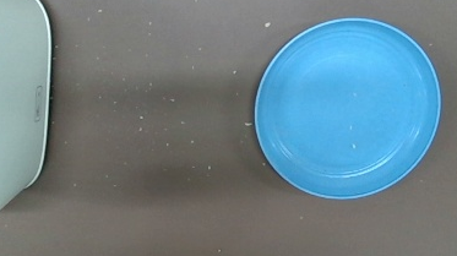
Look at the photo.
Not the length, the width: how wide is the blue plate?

About 0.199m, judging by the image.

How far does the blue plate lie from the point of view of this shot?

The blue plate sits about 0.519m away.

